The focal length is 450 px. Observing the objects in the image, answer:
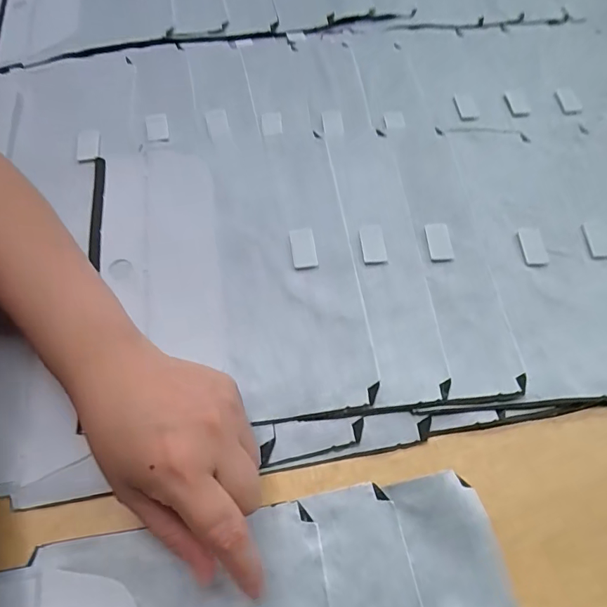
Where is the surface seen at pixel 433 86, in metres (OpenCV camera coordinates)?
(0.134, -0.225, 0.466)

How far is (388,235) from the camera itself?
361 millimetres

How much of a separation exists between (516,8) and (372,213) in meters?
0.407

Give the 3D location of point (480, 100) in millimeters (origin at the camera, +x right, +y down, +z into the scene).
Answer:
(183, -209, 464)

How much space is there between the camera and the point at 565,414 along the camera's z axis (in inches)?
12.29

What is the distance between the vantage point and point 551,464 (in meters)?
0.299

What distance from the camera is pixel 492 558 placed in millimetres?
267

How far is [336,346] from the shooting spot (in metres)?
0.317

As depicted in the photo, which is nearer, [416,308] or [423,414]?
[423,414]

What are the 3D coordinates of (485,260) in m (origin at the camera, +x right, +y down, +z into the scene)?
(0.144, -0.034, 0.357)

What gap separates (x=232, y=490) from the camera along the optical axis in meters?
0.224

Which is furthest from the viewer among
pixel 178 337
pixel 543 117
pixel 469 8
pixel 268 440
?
pixel 469 8

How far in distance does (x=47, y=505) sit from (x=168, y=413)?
0.123 meters

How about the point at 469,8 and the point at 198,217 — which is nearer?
the point at 198,217

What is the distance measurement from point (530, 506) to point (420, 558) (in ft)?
0.265

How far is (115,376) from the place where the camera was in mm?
240

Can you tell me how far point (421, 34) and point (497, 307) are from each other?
364mm

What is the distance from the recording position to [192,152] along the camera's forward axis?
392 mm

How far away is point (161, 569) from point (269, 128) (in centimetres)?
35.7

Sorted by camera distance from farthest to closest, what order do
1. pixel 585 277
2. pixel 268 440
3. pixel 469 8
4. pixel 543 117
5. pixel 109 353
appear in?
pixel 469 8, pixel 543 117, pixel 585 277, pixel 268 440, pixel 109 353

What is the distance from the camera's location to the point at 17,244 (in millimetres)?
252

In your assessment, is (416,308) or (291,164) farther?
(291,164)

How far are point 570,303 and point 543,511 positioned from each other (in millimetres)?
156
